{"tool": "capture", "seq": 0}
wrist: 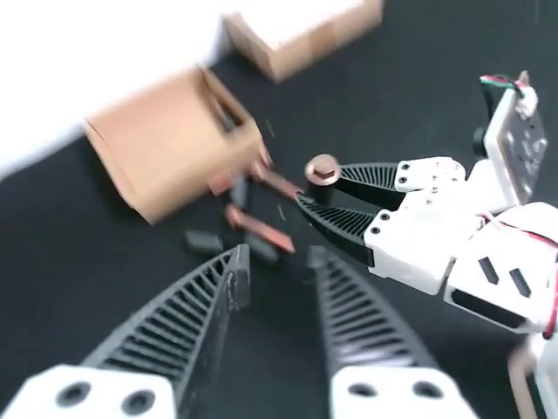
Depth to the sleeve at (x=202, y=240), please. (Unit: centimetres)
40.1 cm, roughly.
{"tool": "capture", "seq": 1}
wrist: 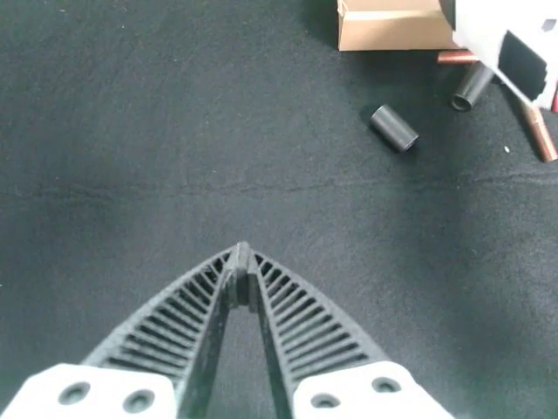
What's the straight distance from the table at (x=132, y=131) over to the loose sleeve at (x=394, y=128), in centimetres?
It comes to 19.8 cm.
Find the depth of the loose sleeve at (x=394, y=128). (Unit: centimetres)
I'd say 27.5 cm.
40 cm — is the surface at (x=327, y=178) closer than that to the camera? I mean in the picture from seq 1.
Yes.
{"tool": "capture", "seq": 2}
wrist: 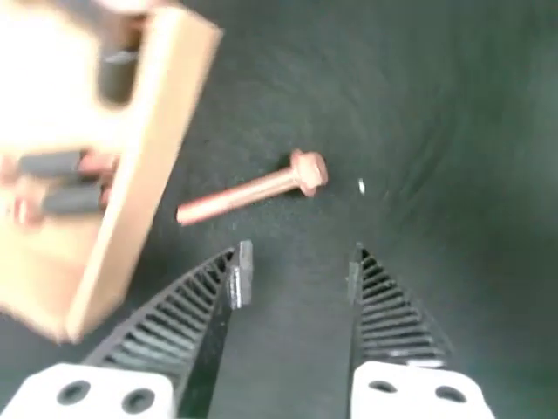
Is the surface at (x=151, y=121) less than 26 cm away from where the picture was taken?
Yes.
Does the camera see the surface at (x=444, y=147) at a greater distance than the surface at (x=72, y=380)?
Yes.
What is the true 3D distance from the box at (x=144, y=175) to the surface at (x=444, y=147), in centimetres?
Just about 12.8 cm.
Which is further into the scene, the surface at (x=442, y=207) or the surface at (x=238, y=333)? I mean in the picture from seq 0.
I'd go with the surface at (x=238, y=333).
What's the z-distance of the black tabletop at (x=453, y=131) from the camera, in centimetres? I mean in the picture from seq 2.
It's roughly 16.5 cm from the lens.
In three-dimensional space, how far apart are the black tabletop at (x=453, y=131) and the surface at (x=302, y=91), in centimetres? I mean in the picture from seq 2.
They're about 6.6 cm apart.
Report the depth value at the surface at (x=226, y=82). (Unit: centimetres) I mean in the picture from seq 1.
Depth: 31.1 cm.
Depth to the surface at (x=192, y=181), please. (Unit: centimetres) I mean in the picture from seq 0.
Approximately 40.8 cm.
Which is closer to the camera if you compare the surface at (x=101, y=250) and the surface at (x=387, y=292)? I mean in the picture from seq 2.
The surface at (x=387, y=292), I think.
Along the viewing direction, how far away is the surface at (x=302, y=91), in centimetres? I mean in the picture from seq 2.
The camera is 17.4 cm from the surface at (x=302, y=91).
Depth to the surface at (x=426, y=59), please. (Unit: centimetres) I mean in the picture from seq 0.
47.4 cm or so.
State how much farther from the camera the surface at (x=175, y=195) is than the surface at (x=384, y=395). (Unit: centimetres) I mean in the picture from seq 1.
Depth difference is 22.2 cm.
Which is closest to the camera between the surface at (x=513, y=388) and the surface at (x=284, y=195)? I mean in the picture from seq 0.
The surface at (x=513, y=388), I think.
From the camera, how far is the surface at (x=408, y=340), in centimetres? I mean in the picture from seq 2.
I'd say 8.9 cm.
